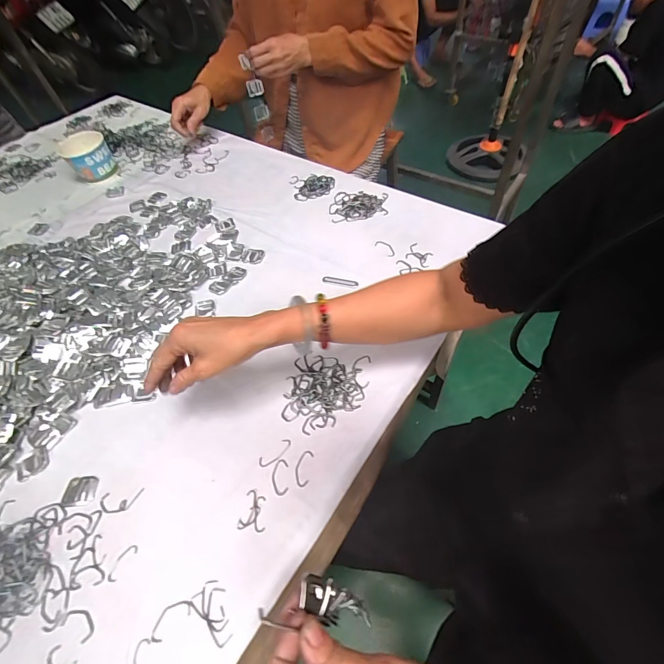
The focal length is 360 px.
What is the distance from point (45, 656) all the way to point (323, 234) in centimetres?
59.7

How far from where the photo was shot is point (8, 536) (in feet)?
1.354

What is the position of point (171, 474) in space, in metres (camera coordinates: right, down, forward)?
(-0.184, 0.161, 0.431)

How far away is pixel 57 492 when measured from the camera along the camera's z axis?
435 millimetres

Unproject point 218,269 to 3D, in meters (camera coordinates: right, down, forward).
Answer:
(-0.191, -0.110, 0.608)

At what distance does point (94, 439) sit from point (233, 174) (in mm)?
571

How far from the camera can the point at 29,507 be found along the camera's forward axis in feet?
1.409

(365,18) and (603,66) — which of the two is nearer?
(365,18)

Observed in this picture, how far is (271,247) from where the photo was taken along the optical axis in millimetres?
626

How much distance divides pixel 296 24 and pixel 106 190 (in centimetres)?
55.5

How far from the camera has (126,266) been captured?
0.628 m

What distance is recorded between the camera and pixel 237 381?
0.484 m

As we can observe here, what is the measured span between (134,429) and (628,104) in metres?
2.751

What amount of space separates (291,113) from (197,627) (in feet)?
3.246

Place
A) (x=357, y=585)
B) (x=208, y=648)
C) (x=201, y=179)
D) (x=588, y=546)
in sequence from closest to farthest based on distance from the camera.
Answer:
(x=588, y=546) → (x=208, y=648) → (x=201, y=179) → (x=357, y=585)

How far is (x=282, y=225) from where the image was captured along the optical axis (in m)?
0.663

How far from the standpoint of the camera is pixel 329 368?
1.571ft

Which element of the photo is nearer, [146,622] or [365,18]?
[146,622]

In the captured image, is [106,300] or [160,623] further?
[106,300]

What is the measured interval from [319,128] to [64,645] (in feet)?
3.126

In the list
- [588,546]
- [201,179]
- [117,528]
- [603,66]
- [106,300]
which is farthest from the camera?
[603,66]

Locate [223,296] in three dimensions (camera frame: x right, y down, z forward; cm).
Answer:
(-17.2, -6.0, 57.6)

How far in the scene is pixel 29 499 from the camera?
1.426ft
